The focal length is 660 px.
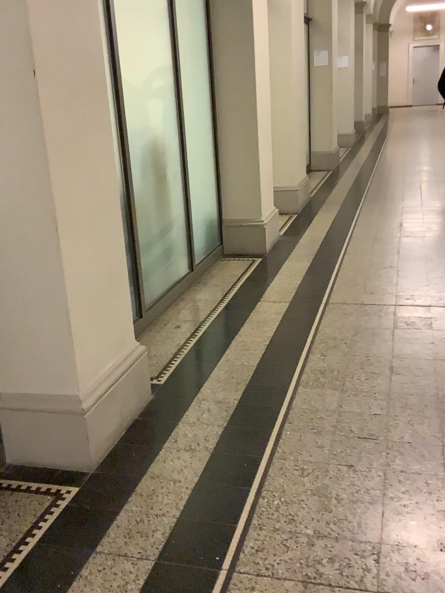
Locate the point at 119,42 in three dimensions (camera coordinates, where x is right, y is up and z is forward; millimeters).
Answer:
(-550, 1364, 3490)

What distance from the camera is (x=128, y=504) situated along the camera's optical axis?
7.30 ft

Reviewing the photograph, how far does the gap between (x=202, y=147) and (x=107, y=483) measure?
10.2 ft

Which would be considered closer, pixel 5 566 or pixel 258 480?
pixel 5 566

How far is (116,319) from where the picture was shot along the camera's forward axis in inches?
105

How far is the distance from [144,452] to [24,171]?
44.9 inches

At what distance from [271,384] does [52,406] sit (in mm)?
1066

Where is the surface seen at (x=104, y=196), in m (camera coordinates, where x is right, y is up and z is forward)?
(-0.46, 0.39, 2.52)

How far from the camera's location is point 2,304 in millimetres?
2364

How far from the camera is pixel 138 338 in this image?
11.4 ft

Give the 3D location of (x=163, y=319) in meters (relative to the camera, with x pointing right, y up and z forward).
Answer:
(-0.35, -0.14, 3.87)

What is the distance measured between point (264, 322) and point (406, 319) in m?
0.80

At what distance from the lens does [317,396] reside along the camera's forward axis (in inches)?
115

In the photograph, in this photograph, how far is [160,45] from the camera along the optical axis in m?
3.95

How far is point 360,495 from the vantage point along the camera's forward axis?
2.20 m

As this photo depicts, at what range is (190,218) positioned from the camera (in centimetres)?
468

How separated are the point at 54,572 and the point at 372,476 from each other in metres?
1.09

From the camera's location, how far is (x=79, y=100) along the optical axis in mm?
2328

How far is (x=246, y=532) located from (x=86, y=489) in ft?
2.05
